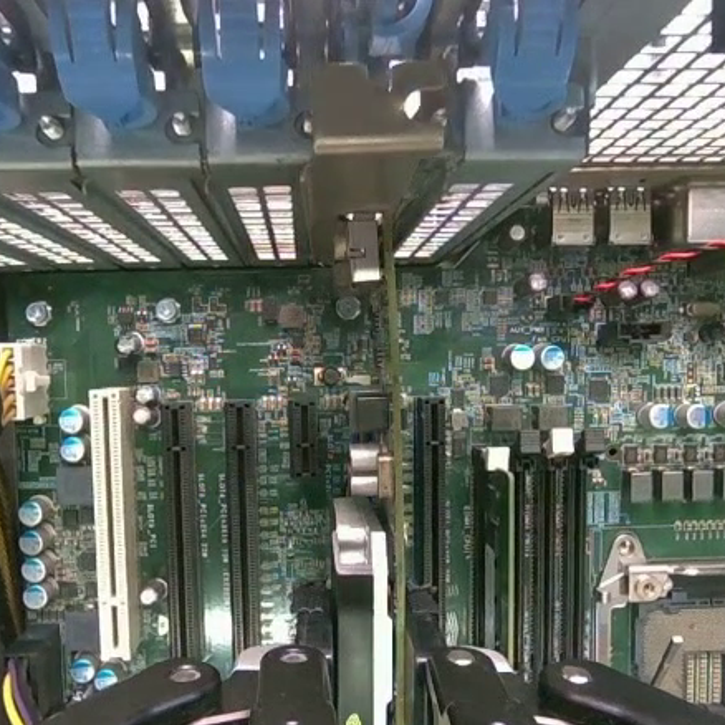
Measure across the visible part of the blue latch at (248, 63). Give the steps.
True size: about 1.2 cm
Edges: (201, 63), (285, 63)
Size in the image = 285 - 201 = 84 px
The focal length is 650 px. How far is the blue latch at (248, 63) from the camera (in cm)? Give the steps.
Distance = focal length * true size / size in the image = 650 * 1.2 / 84 = 9.3 cm
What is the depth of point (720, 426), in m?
0.217
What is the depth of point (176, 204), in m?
0.127
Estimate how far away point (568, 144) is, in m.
0.105
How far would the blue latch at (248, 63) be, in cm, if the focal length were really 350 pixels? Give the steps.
Distance = focal length * true size / size in the image = 350 * 1.2 / 84 = 5.0 cm
